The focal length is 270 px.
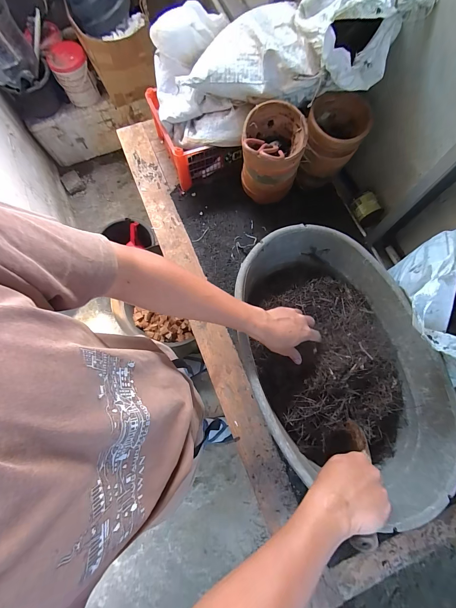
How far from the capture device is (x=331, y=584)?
24.07 inches

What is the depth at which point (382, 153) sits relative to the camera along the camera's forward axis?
2.334 ft

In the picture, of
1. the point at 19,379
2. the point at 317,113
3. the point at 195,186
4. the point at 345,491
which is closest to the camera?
the point at 19,379

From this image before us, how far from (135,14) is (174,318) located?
1283 millimetres

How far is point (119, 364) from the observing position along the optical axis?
0.31 m

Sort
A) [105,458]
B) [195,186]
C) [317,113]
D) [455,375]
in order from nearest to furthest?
[105,458]
[455,375]
[317,113]
[195,186]

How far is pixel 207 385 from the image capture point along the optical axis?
4.570ft

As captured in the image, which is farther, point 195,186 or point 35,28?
point 35,28

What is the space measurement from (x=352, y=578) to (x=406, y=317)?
603 millimetres

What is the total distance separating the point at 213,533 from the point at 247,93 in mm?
1600

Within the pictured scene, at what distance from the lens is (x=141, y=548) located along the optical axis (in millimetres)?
1160

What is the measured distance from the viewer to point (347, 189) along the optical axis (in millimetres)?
833

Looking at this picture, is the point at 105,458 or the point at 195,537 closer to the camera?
the point at 105,458

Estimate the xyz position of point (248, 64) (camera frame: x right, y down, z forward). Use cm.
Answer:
(4.8, -55.7, 63.6)

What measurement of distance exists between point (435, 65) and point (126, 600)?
191.1cm

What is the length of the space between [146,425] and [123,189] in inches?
64.93

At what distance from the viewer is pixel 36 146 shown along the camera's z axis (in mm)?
1411

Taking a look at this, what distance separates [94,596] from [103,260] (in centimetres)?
150.7

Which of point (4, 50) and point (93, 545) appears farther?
point (4, 50)

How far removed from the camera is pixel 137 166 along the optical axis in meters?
0.90

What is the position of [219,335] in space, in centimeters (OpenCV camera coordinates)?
(-2.3, 8.6, 76.0)

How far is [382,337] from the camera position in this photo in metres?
0.59

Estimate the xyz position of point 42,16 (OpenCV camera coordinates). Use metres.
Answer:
(-0.791, -1.227, 1.168)
